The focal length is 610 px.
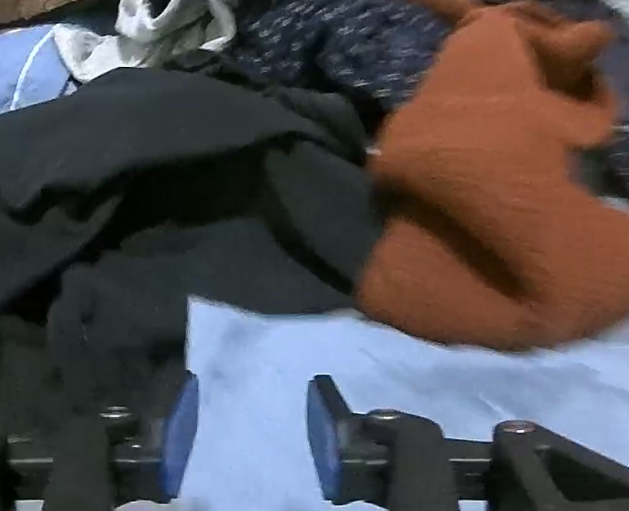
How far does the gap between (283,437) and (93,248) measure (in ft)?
0.38

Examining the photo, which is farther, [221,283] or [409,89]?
[409,89]

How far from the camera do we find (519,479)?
8.1cm

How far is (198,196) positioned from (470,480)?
0.22 meters

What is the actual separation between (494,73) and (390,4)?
96mm

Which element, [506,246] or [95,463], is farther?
[506,246]

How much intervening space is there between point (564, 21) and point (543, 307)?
0.975 ft

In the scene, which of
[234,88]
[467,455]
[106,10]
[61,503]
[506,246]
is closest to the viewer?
[61,503]

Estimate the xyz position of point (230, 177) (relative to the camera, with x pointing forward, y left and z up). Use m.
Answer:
(0.290, 0.040, 0.037)

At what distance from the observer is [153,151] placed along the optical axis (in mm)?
265

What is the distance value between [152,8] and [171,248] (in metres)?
0.27

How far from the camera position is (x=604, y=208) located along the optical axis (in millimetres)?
318

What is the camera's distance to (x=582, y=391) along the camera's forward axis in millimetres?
261

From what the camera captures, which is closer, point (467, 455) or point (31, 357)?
point (467, 455)

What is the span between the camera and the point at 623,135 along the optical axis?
0.40 meters

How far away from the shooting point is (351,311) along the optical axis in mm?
290

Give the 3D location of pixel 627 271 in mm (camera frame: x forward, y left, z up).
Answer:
(300, -171, -10)

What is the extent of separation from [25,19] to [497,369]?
1.630ft

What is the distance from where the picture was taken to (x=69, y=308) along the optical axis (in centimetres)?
23.8

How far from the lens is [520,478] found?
80 mm

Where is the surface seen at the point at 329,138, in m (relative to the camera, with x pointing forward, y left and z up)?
(0.296, -0.008, 0.057)

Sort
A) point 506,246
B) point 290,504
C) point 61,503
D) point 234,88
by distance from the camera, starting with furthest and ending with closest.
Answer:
point 234,88
point 506,246
point 290,504
point 61,503

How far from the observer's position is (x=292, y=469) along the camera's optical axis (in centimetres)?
22.6
